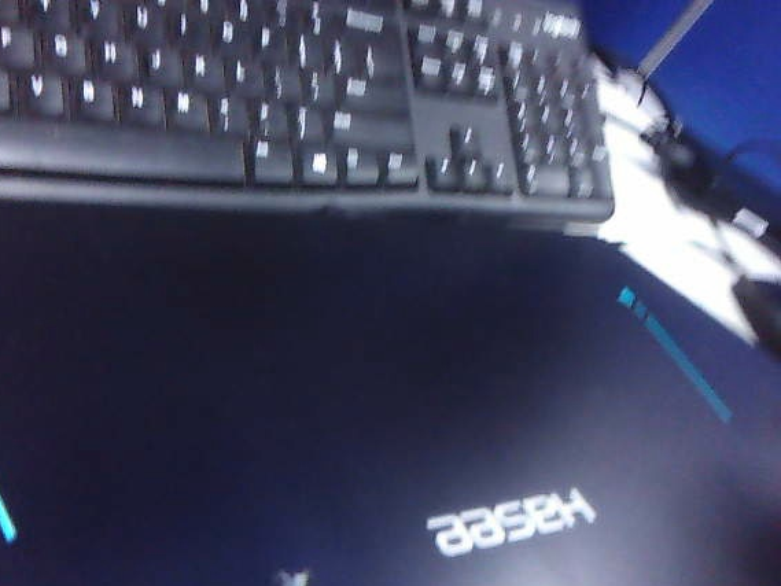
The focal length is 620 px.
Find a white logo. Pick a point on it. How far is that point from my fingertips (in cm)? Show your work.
Where the fingertips would meet: pixel (292, 580), depth ≈ 9.5 cm
White logo: pixel (465, 531), depth ≈ 21.8 cm
Forward = object depth - fingertip depth = 21.8 - 9.5 = 12.3 cm
Right of the fingertips ≈ 4.9 cm
Down from the fingertips ≈ 3.2 cm
Distance = √(forward² + right² + down²) = √(12.3² + 4.9² + 3.2²) = 13.6 cm
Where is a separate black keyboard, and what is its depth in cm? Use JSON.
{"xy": [358, 106], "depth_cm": 31.9}
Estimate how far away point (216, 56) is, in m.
0.287
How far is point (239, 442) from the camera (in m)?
0.205
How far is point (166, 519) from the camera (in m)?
0.182
